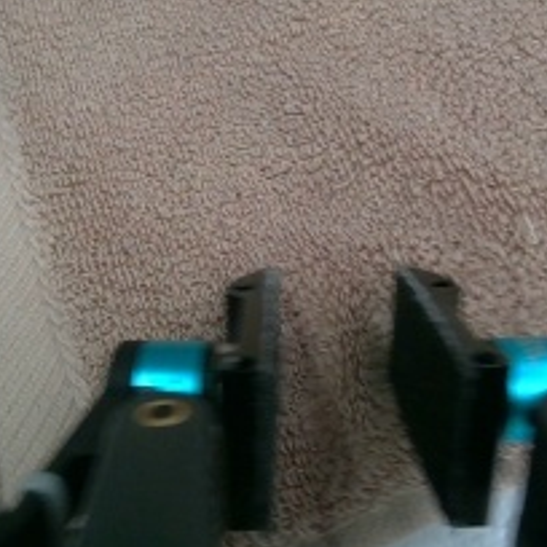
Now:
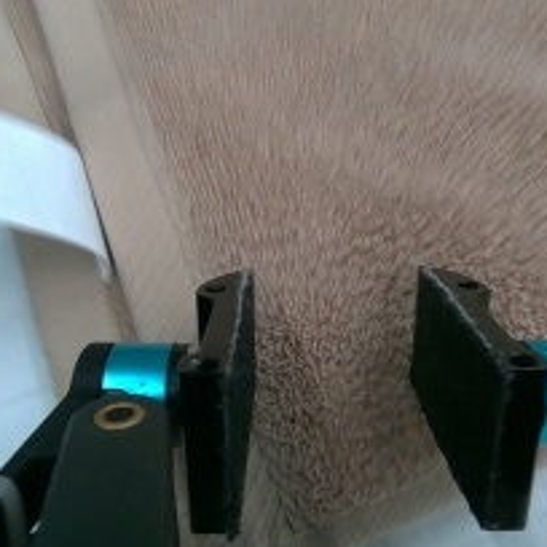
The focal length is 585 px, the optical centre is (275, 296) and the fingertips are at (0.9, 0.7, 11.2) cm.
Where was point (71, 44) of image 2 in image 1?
out of view
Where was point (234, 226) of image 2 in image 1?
[105, 270]
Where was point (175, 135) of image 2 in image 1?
[46, 169]
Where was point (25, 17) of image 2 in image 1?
out of view
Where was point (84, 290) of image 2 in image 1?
out of view
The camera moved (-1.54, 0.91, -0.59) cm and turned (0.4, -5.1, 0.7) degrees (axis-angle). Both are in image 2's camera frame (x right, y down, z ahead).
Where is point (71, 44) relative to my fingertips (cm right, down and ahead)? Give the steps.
Same point in image 1: out of view, so can't triangulate
Depth by eye ≈ 18.2 cm
Right of the camera = (x − centre x) × depth / focal length = (71 − 275) × 18.2 / 585 = -6.3 cm
Down from the camera = (y − centre y) × depth / focal length = (44 − 296) × 18.2 / 585 = -7.8 cm
From the fingertips = (right, down, depth) − fingertips = (-6.3, -7.8, 18.2) − (0.9, 0.7, 11.2) = (-7.2, -8.5, 7.0) cm
Would closing now pinch that exact spot? no
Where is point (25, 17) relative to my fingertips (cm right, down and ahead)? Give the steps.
Same point in image 1: out of view, so can't triangulate
Depth by eye ≈ 18.5 cm
Right of the camera = (x − centre x) × depth / focal length = (25 − 275) × 18.5 / 585 = -7.9 cm
Down from the camera = (y − centre y) × depth / focal length = (17 − 296) × 18.5 / 585 = -8.8 cm
From the fingertips = (right, down, depth) − fingertips = (-7.9, -8.8, 18.5) − (0.9, 0.7, 11.2) = (-8.8, -9.5, 7.3) cm
Would closing now pinch that exact spot? no
